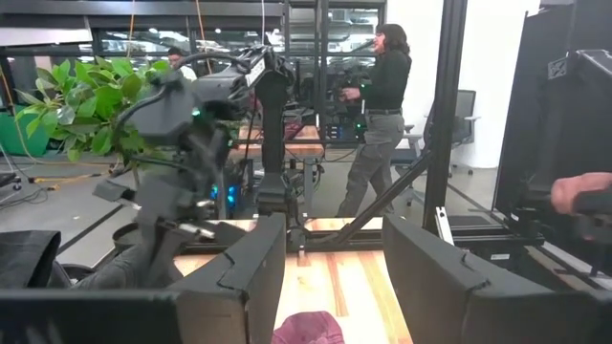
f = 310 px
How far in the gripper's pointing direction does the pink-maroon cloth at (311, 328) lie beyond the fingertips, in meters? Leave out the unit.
0.274
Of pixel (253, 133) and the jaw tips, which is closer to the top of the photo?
pixel (253, 133)
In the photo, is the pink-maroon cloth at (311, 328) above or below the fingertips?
below
